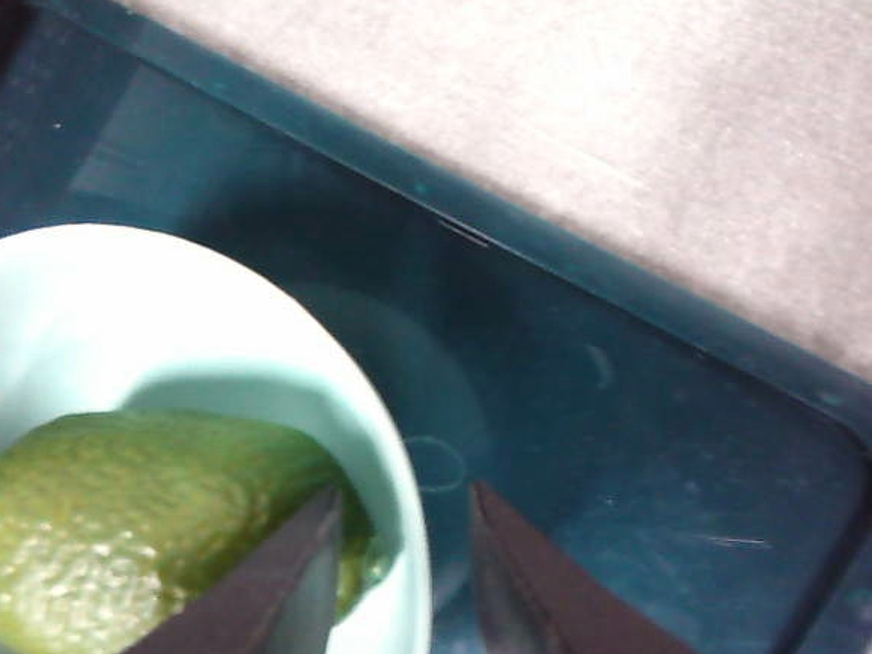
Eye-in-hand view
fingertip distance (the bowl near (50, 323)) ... 7.8 cm
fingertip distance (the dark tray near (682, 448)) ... 6.4 cm
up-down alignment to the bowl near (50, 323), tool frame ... 2.8 cm up
